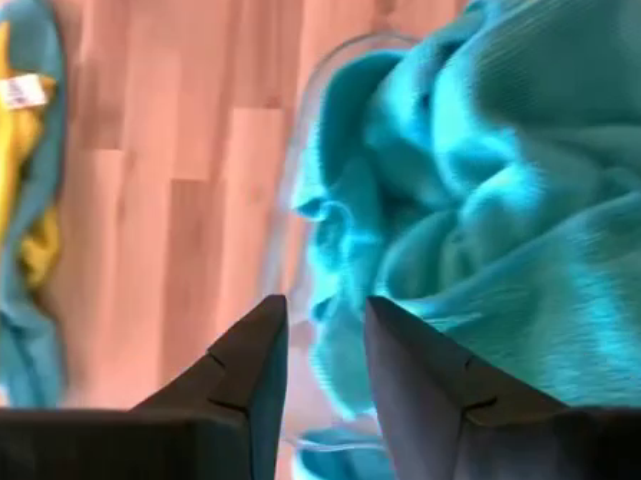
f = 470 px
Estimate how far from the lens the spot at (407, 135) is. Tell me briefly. Roughly 7.3 inches from the viewpoint.
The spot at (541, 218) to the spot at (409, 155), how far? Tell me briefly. Roughly 2.2 inches in a straight line.
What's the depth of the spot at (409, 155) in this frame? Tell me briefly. Around 7.6 inches.
